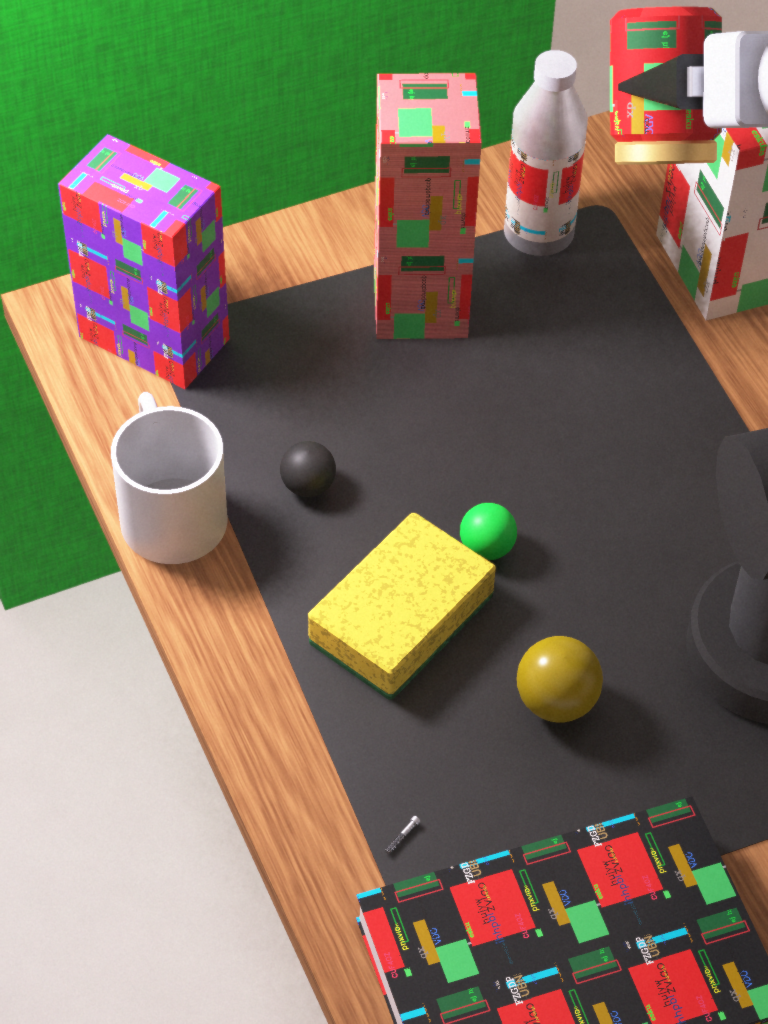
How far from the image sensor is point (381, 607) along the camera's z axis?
1508mm

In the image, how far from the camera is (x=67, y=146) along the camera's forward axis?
6.448ft

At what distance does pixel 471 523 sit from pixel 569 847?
0.256 m

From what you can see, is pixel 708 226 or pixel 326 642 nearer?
pixel 326 642

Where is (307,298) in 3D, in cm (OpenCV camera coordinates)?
(-5.9, -16.3, 172.2)

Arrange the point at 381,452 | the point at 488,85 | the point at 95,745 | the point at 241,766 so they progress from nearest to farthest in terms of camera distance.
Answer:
the point at 241,766, the point at 381,452, the point at 488,85, the point at 95,745

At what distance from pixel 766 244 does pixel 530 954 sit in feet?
1.939

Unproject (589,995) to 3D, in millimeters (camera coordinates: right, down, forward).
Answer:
(123, 289, 1345)

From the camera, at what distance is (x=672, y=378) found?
5.512ft

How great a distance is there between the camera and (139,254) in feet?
5.159

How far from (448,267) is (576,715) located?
1.186 feet

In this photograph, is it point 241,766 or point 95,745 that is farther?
point 95,745

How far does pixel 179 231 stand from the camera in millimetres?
1542

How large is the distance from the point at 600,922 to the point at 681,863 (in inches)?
2.63

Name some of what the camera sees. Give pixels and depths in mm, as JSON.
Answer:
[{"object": "ball", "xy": [489, 530], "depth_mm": 1547}]

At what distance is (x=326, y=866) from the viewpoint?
1431mm

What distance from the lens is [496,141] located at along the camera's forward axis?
2.196 metres

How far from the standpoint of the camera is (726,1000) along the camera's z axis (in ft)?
4.411
